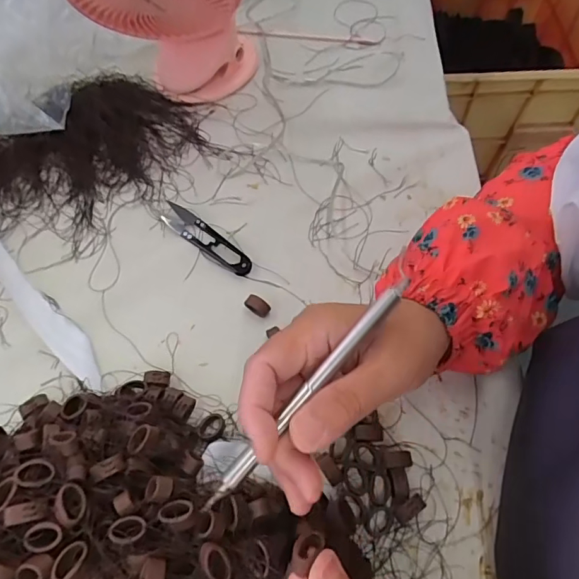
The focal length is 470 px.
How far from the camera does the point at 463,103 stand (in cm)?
96.5

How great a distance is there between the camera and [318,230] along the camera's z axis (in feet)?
1.357

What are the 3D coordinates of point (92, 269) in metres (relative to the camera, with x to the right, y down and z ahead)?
(-0.168, -0.017, 0.399)

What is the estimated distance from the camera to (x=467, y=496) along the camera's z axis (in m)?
0.312

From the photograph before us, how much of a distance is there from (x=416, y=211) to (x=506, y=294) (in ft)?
0.520

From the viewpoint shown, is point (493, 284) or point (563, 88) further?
point (563, 88)

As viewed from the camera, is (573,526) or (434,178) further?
(434,178)

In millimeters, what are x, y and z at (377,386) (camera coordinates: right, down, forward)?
(42, 46, 222)

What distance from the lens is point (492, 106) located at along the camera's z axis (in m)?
0.968

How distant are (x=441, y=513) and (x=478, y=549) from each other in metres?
0.029

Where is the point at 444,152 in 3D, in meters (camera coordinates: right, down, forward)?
(0.149, -0.130, 0.447)

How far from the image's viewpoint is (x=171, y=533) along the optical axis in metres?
0.269

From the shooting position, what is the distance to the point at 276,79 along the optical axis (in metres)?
0.482

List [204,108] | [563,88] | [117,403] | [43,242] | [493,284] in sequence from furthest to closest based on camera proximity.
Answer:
[563,88] → [204,108] → [43,242] → [117,403] → [493,284]

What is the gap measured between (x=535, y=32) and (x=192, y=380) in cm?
172.8

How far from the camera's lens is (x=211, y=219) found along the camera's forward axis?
0.416 metres

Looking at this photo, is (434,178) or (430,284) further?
(434,178)

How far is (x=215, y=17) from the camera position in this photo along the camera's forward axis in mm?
417

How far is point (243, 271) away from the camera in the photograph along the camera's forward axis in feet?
1.290

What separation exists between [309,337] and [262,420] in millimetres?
46

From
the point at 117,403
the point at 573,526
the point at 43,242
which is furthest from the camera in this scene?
the point at 43,242

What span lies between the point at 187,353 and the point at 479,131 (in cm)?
92.3

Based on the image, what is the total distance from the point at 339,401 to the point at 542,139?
3.483 feet
